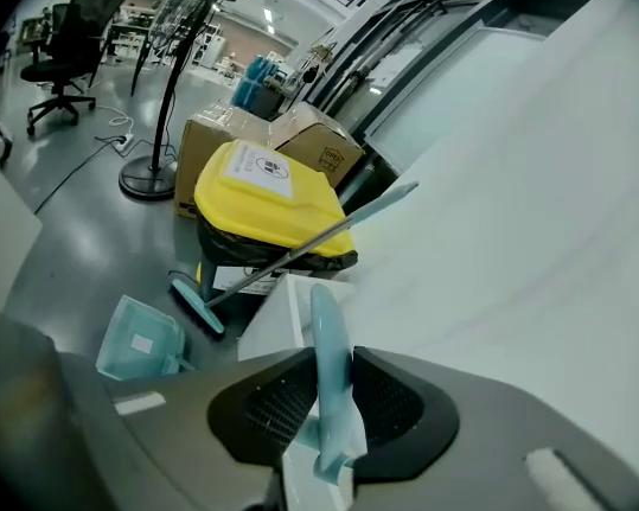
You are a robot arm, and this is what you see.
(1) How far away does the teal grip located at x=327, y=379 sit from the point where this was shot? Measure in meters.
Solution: 0.096 m
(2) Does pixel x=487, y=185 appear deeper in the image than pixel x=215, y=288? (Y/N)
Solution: N
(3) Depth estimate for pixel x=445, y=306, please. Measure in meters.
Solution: 0.268 m
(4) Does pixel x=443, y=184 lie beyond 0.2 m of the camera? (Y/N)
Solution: Y
